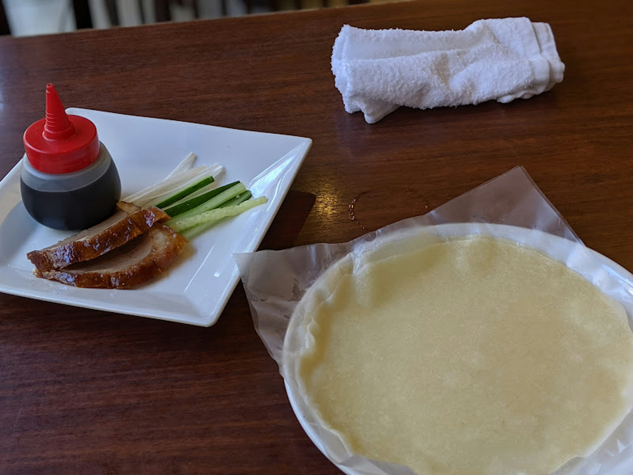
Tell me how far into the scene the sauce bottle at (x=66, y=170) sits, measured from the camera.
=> 631 millimeters.
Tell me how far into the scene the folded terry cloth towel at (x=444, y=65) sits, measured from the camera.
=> 752 millimeters.
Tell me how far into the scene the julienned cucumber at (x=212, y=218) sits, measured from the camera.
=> 652 millimeters.
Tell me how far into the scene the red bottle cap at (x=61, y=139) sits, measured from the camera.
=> 624 millimeters.
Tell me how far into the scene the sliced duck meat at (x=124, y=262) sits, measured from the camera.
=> 628 millimeters.
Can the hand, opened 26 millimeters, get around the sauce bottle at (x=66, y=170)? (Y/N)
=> N.
